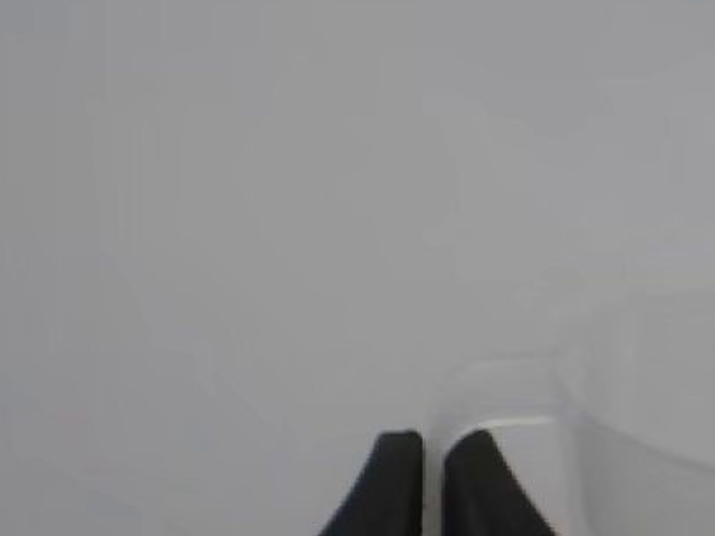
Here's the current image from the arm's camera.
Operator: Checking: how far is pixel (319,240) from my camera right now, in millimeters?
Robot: ~491 mm.
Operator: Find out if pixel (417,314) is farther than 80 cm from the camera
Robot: No.
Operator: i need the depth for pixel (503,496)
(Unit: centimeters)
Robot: ~9.9 cm.
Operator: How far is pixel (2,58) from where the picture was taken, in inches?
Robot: ~19.3 in.
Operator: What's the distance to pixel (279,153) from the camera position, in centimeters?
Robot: ~49.9 cm.
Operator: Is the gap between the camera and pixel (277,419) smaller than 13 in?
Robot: No.
